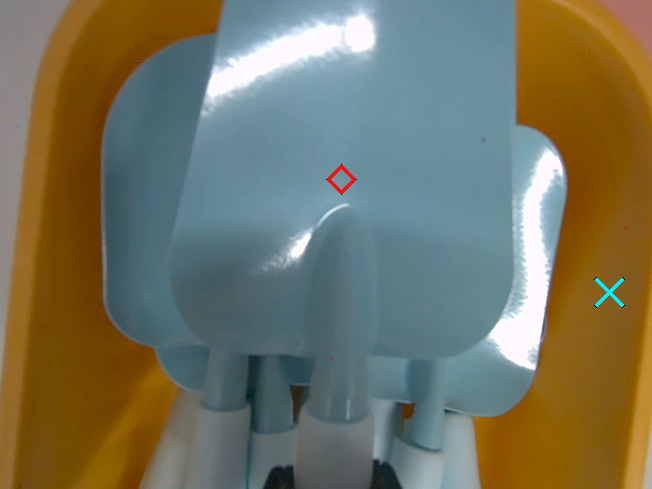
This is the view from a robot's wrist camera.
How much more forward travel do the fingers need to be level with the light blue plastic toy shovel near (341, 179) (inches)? ~1.0 in.
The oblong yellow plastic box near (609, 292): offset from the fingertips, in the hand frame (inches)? Right: 3.2 in; up: 1.4 in; forward: 1.2 in.
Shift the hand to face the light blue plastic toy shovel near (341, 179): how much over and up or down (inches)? Right: 0.1 in; up: 2.6 in.
